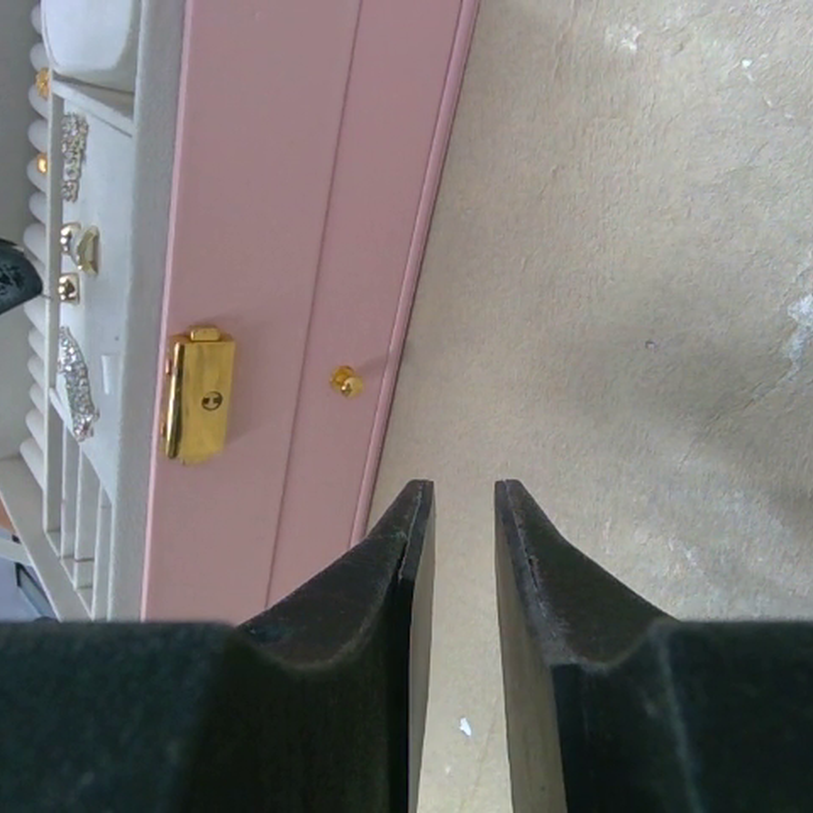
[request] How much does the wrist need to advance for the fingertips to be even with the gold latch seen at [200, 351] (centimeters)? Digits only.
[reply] 4.6
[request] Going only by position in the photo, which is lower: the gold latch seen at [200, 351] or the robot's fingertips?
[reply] the robot's fingertips
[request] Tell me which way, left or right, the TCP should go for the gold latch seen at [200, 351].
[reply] left
